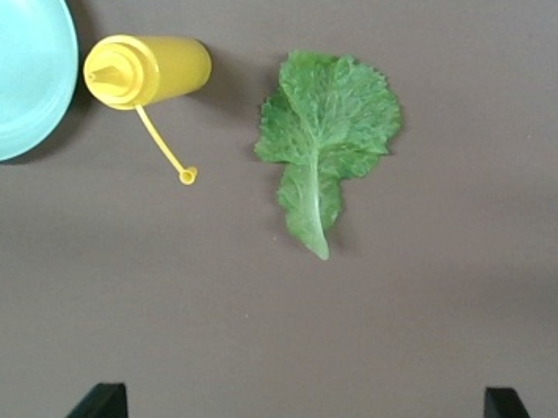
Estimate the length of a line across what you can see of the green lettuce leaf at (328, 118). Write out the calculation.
Physical span ≈ 13.9 cm
Edges: (280, 204), (361, 62)
Span in the image = √((361 - 280)² + (204 - 62)²) = 163 px
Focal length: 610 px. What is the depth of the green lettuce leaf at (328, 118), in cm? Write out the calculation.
Depth = focal length · physical span / span in the image = 610 · 13.9 / 163 = 52.0 cm
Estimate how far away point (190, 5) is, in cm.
50.9
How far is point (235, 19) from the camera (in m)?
0.51
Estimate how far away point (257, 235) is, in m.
0.56
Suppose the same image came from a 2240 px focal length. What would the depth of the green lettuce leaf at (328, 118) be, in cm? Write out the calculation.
Depth = focal length · physical span / span in the image = 2240 · 13.9 / 163 = 191.0 cm
